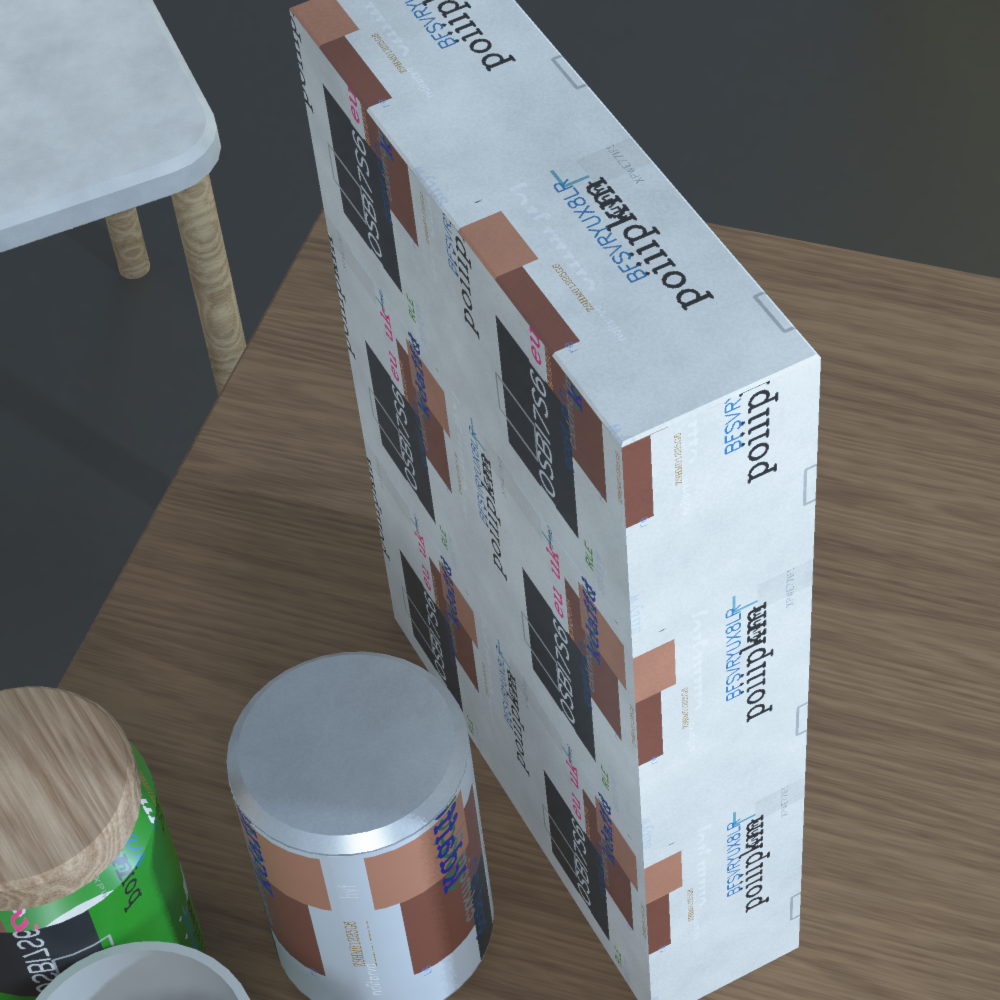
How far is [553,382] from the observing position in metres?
0.628

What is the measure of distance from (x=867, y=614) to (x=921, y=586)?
2.4 centimetres

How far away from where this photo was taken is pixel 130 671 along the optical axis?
0.925 metres

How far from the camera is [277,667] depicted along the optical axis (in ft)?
3.024

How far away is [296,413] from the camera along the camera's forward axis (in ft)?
3.283

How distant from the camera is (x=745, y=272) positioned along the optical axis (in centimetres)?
63.2

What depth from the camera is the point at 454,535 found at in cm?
79.1

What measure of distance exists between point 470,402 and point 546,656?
8.7 centimetres

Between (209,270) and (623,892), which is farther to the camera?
(209,270)

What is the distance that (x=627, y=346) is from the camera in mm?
619

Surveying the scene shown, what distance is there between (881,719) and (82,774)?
0.291 meters

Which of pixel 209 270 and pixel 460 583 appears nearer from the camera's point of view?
pixel 460 583

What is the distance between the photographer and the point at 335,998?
817 mm

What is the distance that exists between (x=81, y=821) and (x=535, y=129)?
245 mm

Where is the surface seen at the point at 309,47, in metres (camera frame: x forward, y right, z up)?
(0.709, -0.053, 0.127)

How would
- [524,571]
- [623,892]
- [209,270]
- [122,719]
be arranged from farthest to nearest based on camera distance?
[209,270]
[122,719]
[623,892]
[524,571]

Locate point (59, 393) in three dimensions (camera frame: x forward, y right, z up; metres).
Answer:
(2.168, -0.378, 0.091)
